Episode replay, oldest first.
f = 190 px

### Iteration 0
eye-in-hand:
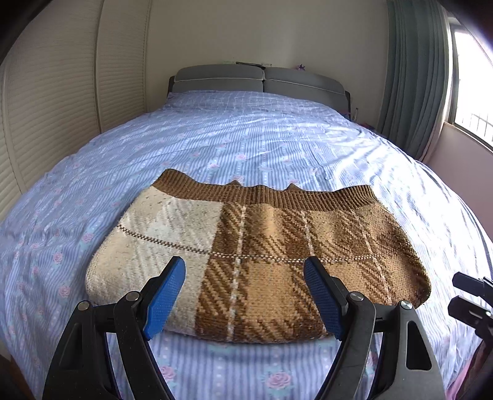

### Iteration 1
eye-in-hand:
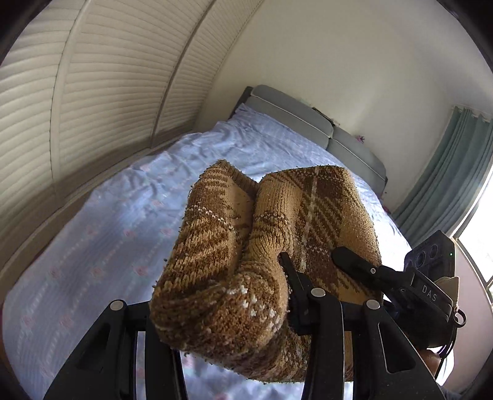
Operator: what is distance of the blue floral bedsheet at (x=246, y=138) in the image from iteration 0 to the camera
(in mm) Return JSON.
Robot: {"answer_mm": 512}
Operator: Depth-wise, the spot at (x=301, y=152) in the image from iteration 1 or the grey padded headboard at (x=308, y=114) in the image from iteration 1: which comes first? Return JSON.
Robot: {"answer": "spot at (x=301, y=152) in the image from iteration 1"}
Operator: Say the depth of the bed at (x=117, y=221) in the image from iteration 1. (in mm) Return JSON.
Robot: {"answer_mm": 254}
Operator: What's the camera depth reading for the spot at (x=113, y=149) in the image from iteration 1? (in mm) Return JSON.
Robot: {"answer_mm": 884}
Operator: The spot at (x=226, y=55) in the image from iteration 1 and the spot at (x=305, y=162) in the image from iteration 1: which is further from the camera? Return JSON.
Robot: {"answer": "spot at (x=226, y=55) in the image from iteration 1"}
